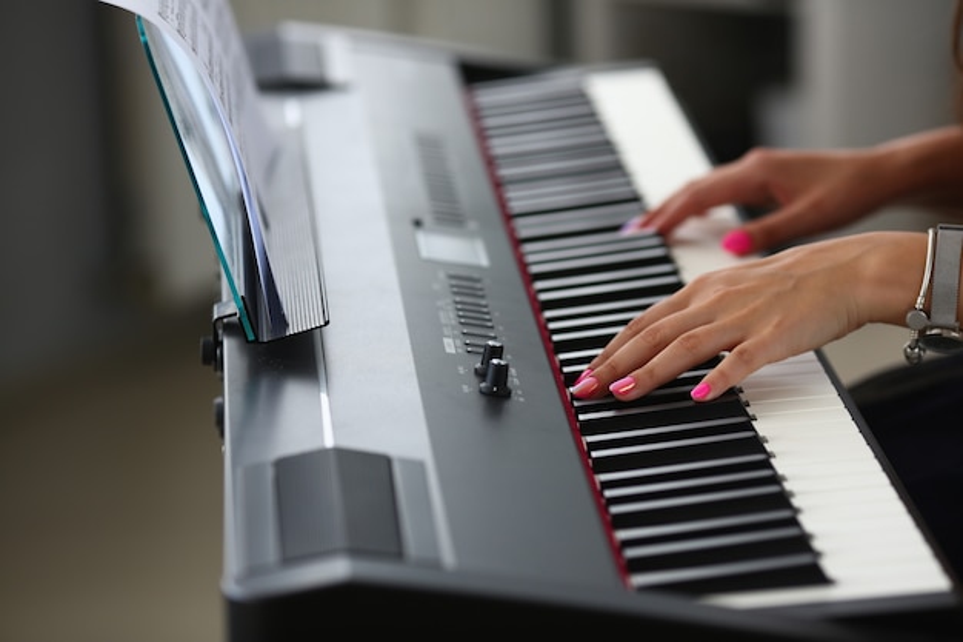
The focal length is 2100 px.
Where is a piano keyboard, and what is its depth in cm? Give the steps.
Position in the image: (666, 448)
Edges: (519, 83), (819, 601)
Apparent size = sqrt((819 - 519)^2 + (601 - 83)^2) = 599 px
Physical size: about 68.0 cm
Distance = focal length * physical size / apparent size = 2100 * 68.0 / 599 = 238.4 cm
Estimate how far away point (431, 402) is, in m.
2.34
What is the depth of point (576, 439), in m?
2.34
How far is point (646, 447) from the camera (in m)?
2.34
